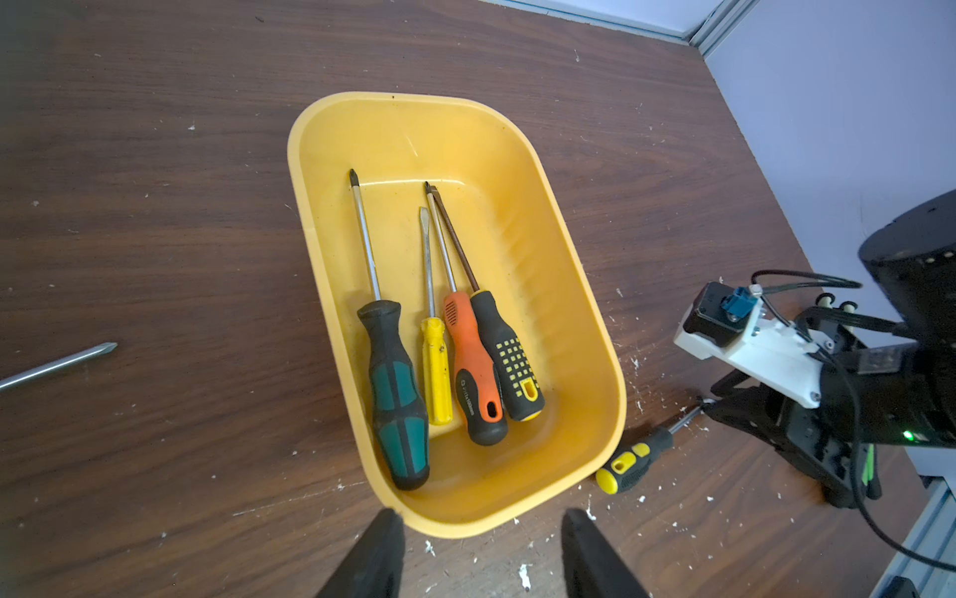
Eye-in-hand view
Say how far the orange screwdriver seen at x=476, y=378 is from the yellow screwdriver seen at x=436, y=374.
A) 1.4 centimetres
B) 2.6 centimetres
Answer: B
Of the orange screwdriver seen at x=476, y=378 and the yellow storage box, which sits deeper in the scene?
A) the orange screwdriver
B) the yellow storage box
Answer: B
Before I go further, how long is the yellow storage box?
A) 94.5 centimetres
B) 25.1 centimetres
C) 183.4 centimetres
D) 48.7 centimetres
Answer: B
